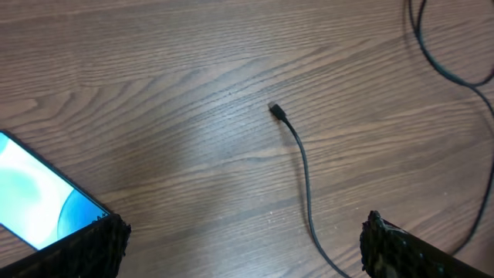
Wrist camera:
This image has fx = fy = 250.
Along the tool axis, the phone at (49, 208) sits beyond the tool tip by 13.8 cm.
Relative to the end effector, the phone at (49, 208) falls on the left.
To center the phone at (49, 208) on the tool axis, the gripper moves 21.6 cm left and 11.5 cm down.
